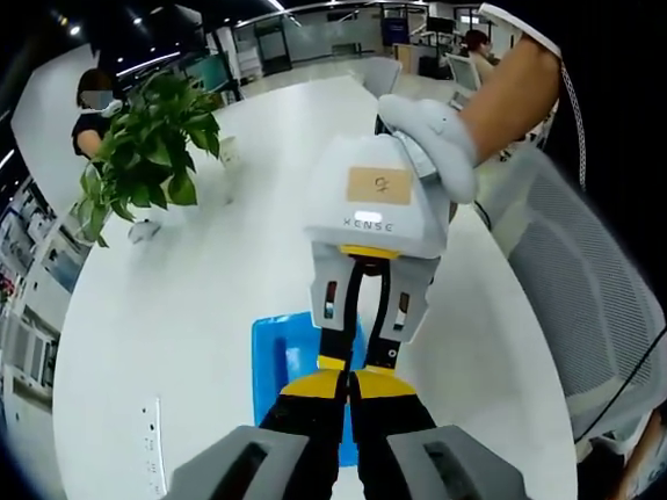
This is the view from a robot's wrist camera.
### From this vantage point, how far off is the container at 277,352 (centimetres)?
28.4 centimetres.

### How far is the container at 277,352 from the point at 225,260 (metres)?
~0.206 metres

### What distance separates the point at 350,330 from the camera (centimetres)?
Its depth is about 17.0 centimetres.

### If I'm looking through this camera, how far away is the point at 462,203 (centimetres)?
9.8 centimetres or so.

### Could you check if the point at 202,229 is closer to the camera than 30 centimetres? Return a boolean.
False

